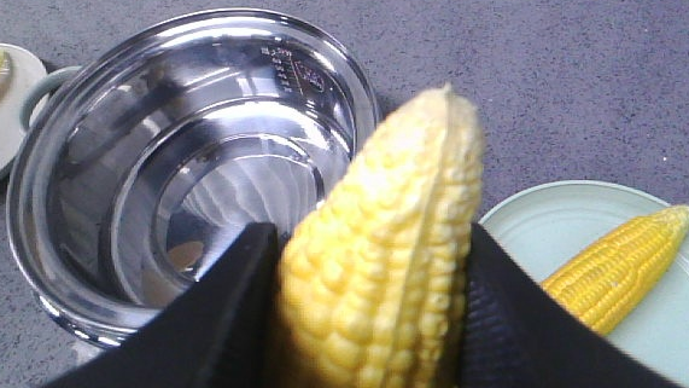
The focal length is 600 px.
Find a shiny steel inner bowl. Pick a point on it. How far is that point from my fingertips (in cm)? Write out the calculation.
Where the fingertips would meet: pixel (365, 265), depth: about 12.0 cm
Shiny steel inner bowl: pixel (162, 162), depth: about 48.4 cm
Forward = object depth - fingertip depth = 48.4 - 12.0 = 36.4 cm
Right of the fingertips: about -16.4 cm
Down from the fingertips: about 0.7 cm
Total distance = sqrt(forward^2 + right^2 + down^2) = sqrt(36.4^2 + (-16.4)^2 + 0.7^2) = 39.9 cm
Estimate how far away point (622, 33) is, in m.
0.559
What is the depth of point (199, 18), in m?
0.463
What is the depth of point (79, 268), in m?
0.360
